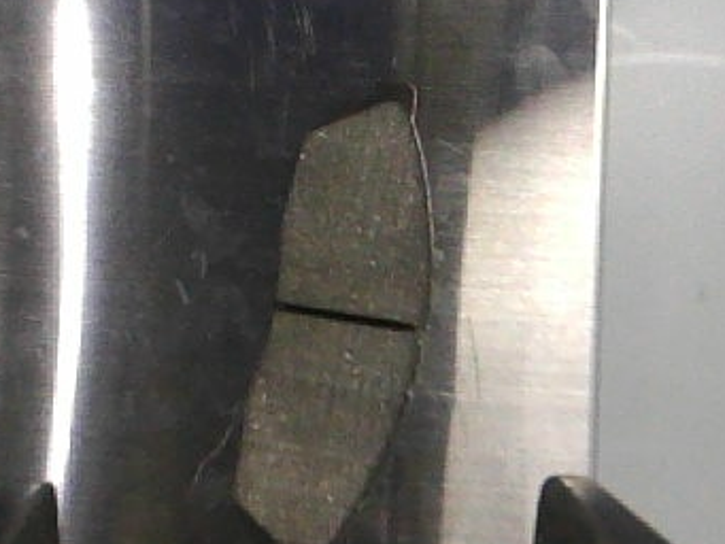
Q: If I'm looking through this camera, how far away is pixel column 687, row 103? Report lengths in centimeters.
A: Maybe 94.9 centimeters.
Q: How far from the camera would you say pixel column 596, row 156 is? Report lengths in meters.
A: Maybe 0.239 meters.
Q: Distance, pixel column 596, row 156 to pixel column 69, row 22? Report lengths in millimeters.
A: ~128 millimeters
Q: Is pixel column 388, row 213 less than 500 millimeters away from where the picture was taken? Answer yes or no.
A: Yes
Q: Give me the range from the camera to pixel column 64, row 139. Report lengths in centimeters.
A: Around 24.8 centimeters.
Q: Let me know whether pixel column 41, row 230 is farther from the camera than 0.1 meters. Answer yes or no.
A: Yes
